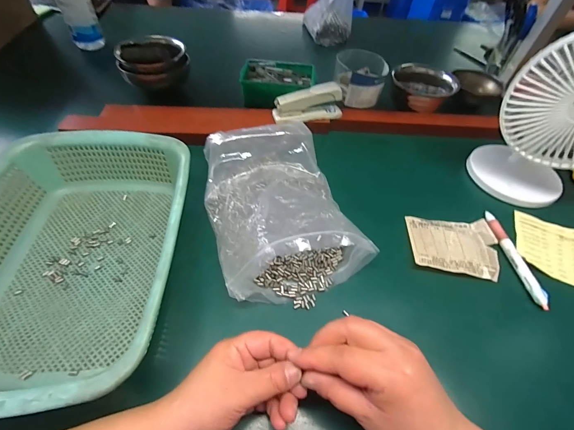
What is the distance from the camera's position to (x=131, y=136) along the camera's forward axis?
0.357 meters

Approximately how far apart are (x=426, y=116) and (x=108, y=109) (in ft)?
1.956

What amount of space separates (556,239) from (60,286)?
2.100 ft

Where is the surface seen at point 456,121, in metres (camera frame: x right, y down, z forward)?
(0.317, -0.174, 0.548)

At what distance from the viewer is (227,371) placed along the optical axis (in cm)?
22.3

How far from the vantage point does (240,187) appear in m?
0.403

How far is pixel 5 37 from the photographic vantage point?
0.648 m

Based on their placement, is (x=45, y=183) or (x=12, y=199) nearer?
(x=12, y=199)

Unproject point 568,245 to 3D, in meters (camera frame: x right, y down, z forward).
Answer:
(0.388, 0.042, 0.406)

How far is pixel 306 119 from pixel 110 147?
310mm

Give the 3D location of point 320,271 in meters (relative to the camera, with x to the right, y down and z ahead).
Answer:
(0.040, 0.068, 0.353)

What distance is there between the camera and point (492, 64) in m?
0.702

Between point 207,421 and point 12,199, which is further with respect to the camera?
point 12,199

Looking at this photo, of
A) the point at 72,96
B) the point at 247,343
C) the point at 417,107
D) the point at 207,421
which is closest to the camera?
the point at 207,421

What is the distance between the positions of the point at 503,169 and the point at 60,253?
0.651 m

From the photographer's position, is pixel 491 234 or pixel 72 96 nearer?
pixel 491 234

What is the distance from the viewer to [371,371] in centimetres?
19.6

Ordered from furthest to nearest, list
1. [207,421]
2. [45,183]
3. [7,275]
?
[45,183] > [7,275] > [207,421]

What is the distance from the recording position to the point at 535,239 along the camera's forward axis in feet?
1.336

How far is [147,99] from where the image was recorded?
23.42 inches

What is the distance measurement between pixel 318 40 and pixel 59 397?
86.3cm

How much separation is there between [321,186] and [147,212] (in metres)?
0.245

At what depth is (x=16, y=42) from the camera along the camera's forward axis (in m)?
0.676
